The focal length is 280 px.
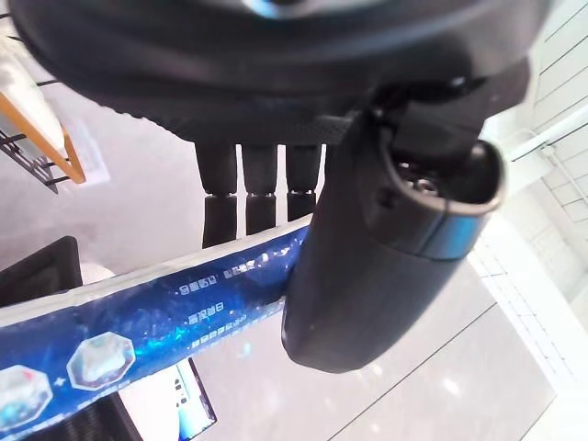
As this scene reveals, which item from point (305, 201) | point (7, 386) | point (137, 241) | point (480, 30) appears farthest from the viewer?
point (137, 241)

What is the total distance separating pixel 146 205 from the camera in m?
0.81

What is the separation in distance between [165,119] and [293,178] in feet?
0.28

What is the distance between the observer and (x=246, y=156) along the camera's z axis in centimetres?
13.0

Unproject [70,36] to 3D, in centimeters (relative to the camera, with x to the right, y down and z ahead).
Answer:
(-3.6, -3.1, 4.4)

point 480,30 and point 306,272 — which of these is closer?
point 480,30

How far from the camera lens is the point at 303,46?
0.136 feet

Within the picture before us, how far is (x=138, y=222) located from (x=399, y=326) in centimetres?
86.7

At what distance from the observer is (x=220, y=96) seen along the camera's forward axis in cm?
5.0

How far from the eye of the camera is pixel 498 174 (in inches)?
2.18

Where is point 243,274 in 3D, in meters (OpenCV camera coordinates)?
(-0.019, 0.017, 0.105)

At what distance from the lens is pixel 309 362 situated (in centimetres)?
10.2

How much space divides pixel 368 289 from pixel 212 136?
55 mm

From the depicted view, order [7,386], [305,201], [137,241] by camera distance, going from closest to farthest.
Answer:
[7,386]
[305,201]
[137,241]

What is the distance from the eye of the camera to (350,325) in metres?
0.08

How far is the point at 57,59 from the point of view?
4.8cm

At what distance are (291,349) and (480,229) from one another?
7.4 centimetres

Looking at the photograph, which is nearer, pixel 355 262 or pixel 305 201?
pixel 355 262

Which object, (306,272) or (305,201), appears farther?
(305,201)

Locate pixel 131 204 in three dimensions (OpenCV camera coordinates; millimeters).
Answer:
(-454, -69, 784)

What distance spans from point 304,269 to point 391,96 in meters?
0.05

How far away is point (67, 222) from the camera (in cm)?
68.7
